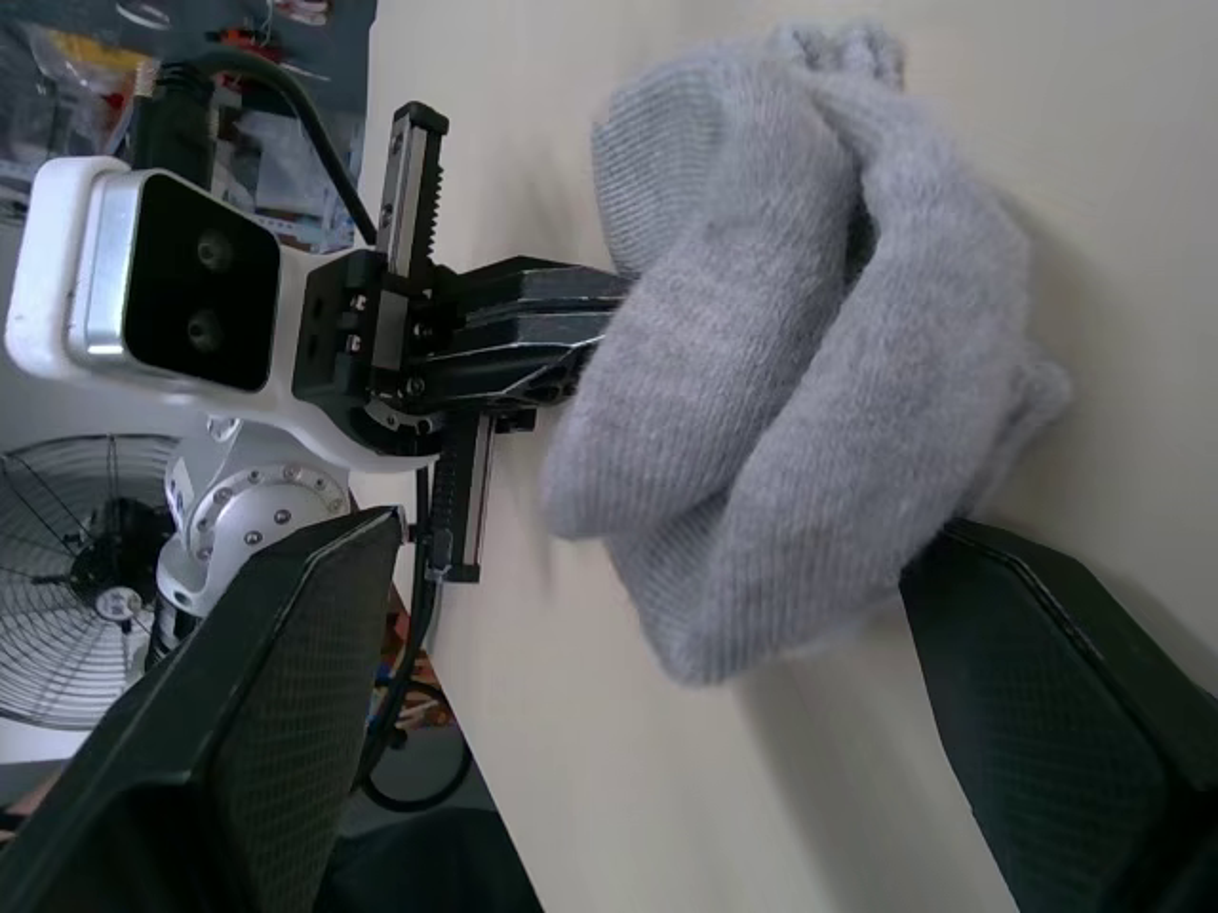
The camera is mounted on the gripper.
Camera-to-socks range?
A: 7.7 centimeters
B: 3.8 centimeters
C: 1.9 centimeters
A
how wide the socks is?
A: 5.9 centimeters
B: 4.1 centimeters
C: 2.9 centimeters
A
